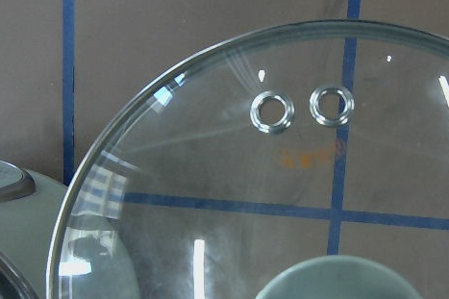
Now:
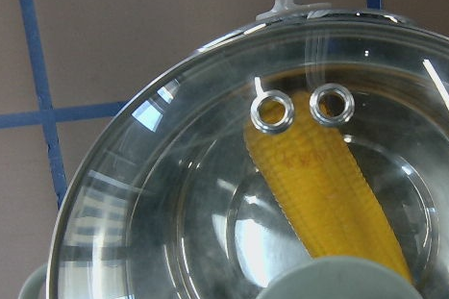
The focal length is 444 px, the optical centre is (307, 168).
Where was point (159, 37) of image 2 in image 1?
out of view
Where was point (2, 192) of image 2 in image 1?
out of view
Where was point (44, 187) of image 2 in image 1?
out of view
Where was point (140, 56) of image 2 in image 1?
out of view
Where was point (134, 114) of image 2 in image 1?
moved
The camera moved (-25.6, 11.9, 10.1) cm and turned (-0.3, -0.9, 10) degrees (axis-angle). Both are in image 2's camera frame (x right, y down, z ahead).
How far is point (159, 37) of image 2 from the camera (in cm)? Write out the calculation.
In image 1: out of view, so can't triangulate
Estimated depth ≈ 31.1 cm
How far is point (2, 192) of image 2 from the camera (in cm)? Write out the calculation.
In image 1: out of view, so can't triangulate
Estimated depth ≈ 33.5 cm
